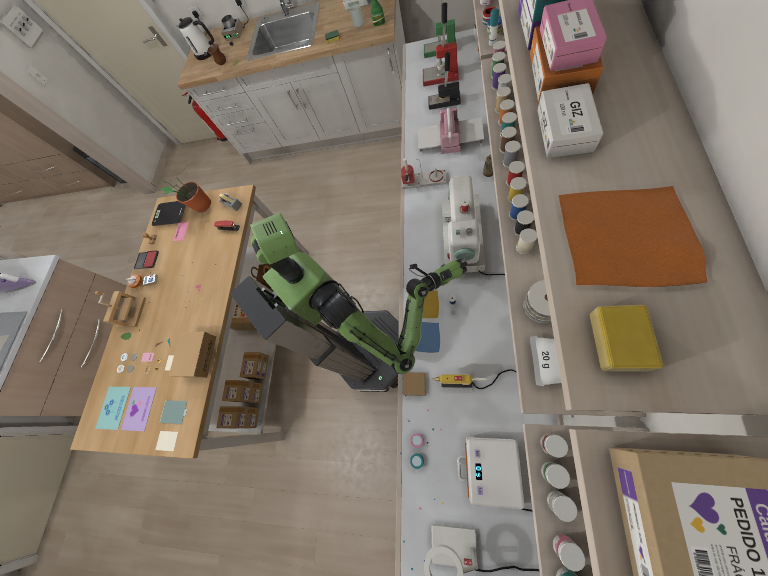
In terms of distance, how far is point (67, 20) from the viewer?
8.371 feet

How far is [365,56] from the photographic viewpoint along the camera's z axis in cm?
228.2

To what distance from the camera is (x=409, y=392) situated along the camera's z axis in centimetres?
130.2

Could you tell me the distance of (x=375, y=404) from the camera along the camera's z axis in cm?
216.0

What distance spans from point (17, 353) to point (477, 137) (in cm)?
297.2

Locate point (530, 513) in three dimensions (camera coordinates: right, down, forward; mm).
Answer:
(496, 763, 1089)

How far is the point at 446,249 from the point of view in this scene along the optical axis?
144.2 cm

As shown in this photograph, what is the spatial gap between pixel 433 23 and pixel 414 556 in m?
3.40

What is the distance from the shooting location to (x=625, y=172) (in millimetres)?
449

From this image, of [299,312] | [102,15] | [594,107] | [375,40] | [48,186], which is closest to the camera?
[594,107]

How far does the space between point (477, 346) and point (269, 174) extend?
277.1 centimetres

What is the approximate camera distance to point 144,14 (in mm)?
2496

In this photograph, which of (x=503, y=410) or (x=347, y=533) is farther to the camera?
(x=347, y=533)

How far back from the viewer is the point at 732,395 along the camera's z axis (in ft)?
1.09

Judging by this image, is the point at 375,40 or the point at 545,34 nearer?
the point at 545,34

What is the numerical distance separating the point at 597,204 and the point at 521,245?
31.6cm

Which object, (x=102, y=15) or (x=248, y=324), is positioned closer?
(x=248, y=324)

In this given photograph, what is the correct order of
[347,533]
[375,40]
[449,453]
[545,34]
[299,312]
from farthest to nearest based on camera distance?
[375,40]
[347,533]
[449,453]
[299,312]
[545,34]

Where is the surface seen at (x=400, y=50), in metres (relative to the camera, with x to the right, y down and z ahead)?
(0.122, -1.761, 2.387)

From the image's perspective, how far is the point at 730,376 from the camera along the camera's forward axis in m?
0.34

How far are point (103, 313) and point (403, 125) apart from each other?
2580mm

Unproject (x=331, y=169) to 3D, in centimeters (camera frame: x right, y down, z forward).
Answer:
(-49.4, -111.6, 303.1)

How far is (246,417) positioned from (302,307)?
125.7 cm
